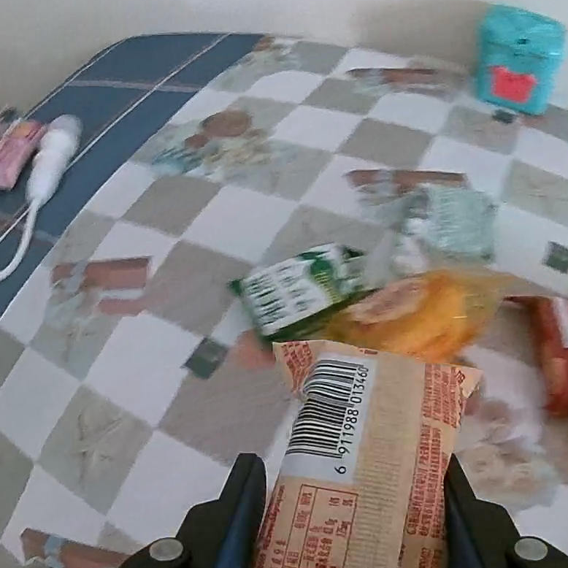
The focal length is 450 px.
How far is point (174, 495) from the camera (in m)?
0.223
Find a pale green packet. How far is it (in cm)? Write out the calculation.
Location: (290, 298)
Opposite edges: (250, 315), (361, 272)
Size in pixels = √((361 − 250)² + (315 − 272)²) = 119 px
Actual size ≈ 6.7 cm
Distance from the camera = focal length × actual size / size in pixels = 450 × 6.7 / 119 = 25.3 cm
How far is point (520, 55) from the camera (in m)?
0.308
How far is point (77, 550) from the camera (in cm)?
20.7
